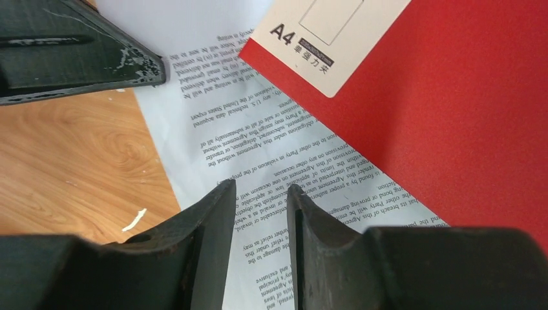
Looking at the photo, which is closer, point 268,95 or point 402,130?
point 402,130

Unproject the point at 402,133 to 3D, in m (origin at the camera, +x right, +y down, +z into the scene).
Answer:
(0.065, -0.010, 0.137)

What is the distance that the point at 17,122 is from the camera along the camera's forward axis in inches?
10.54

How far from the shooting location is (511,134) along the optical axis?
0.125 m

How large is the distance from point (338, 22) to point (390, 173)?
3.21 inches

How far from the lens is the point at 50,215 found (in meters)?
0.261

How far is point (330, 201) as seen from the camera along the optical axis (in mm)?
169

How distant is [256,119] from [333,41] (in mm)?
67

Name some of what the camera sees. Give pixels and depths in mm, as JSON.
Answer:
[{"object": "folder", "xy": [452, 116], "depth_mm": 131}, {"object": "files", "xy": [258, 142], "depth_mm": 181}]

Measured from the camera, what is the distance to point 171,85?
19.9cm

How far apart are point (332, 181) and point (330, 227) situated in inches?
3.36

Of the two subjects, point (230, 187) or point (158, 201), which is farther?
point (158, 201)

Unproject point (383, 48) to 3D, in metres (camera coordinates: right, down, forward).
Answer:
(0.056, -0.052, 0.136)

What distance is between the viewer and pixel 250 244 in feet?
0.621

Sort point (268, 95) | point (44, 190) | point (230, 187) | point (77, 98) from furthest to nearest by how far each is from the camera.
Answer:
point (44, 190), point (77, 98), point (268, 95), point (230, 187)

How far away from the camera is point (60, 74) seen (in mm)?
125

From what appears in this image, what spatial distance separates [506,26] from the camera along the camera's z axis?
0.397 ft

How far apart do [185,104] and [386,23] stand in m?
0.136
